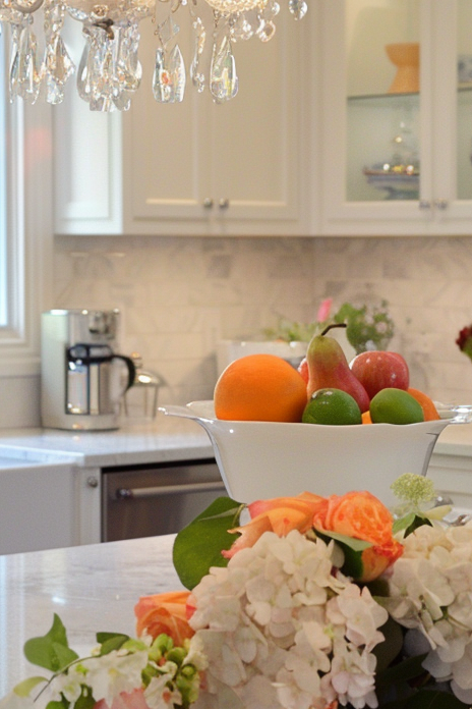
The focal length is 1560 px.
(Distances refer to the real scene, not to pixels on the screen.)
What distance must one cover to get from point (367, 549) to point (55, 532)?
9.18ft

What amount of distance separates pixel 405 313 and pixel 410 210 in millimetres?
516

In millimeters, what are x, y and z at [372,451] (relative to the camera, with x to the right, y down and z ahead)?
(134, 95, 1523)

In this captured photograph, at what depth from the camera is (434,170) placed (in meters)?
4.24

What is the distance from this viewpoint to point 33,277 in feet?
14.3

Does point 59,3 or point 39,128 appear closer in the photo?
point 59,3

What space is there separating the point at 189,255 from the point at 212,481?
1.00 m

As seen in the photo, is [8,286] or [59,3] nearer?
[59,3]

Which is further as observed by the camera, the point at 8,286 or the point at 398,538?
the point at 8,286

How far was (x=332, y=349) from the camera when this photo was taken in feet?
5.15

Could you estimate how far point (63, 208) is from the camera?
4382 millimetres

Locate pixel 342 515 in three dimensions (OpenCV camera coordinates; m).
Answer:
(0.07, 0.11, 1.03)

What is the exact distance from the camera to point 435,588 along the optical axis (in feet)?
3.28

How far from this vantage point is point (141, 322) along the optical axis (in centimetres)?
461

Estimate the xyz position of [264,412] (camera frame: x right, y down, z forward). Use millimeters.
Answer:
(29, 57, 1547)

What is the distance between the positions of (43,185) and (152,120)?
375 mm

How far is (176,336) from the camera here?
468 cm

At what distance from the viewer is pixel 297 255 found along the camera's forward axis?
16.4 ft

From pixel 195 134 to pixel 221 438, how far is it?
112 inches

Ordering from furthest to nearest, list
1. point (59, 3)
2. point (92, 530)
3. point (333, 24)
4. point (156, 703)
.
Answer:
1. point (333, 24)
2. point (92, 530)
3. point (59, 3)
4. point (156, 703)

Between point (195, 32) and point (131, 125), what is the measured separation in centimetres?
185

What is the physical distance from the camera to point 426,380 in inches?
185

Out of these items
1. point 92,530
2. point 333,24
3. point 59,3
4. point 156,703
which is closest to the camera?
point 156,703
